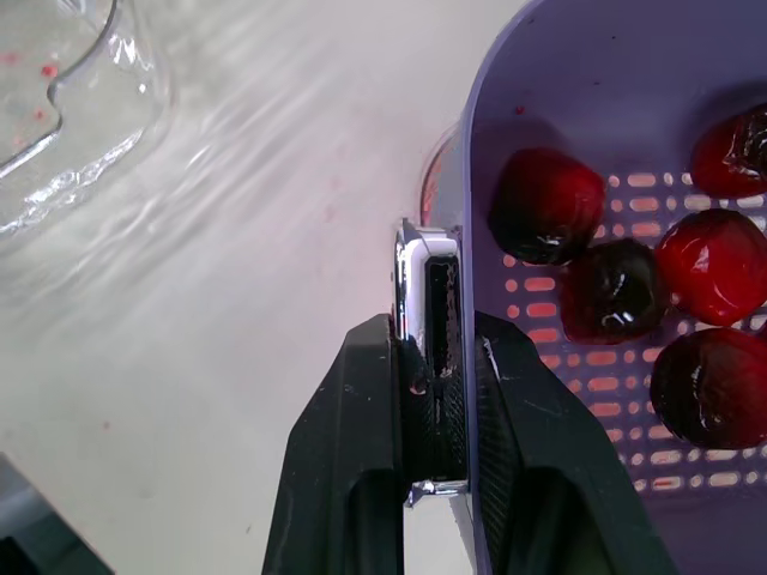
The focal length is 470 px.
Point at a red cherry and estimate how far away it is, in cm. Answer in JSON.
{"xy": [547, 210], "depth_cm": 11.7}
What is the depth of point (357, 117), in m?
0.230
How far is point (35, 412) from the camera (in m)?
0.201
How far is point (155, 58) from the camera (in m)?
0.226
